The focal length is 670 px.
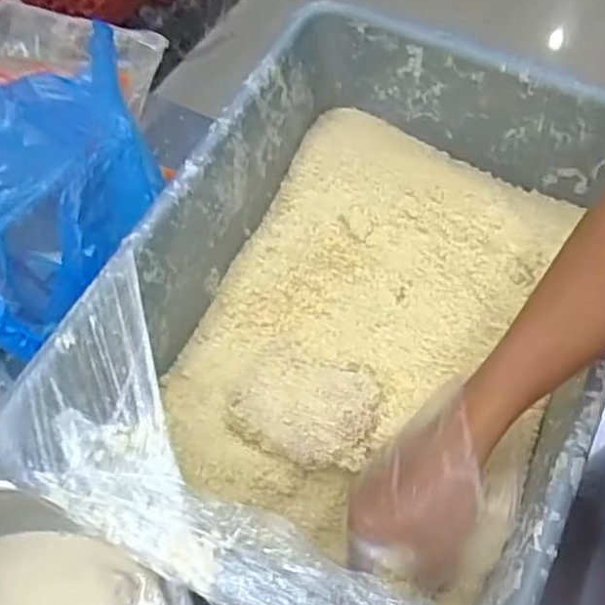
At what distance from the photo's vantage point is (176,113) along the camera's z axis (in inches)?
29.81

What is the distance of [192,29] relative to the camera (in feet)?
7.068

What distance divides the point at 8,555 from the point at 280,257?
0.313 metres

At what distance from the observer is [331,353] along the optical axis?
55.7 cm

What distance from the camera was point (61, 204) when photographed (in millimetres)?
526

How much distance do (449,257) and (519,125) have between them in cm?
13.1

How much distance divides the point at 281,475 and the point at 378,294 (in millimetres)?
177

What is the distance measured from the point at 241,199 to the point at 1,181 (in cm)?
17.5

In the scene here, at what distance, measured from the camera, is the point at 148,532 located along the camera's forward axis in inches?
14.98

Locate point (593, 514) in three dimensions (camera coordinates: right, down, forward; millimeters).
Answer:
(244, 177, 521)

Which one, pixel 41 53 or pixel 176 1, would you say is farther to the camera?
pixel 176 1

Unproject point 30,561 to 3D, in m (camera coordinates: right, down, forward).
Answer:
(-0.195, 0.188, 0.494)

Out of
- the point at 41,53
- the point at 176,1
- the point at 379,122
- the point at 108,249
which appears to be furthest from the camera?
the point at 176,1

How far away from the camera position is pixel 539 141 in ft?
1.924

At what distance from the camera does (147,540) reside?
1.246ft

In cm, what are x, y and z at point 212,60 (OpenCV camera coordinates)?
(-25.5, -70.6, 210.9)

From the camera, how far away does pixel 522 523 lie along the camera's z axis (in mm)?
394

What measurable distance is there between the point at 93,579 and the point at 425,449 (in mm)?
266

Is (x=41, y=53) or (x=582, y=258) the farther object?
(x=41, y=53)

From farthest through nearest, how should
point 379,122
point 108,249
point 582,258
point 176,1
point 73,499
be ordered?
point 176,1
point 379,122
point 108,249
point 73,499
point 582,258

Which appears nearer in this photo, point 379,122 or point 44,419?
point 44,419

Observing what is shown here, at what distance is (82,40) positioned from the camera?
0.755 meters

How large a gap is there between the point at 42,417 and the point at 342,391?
21.0 centimetres
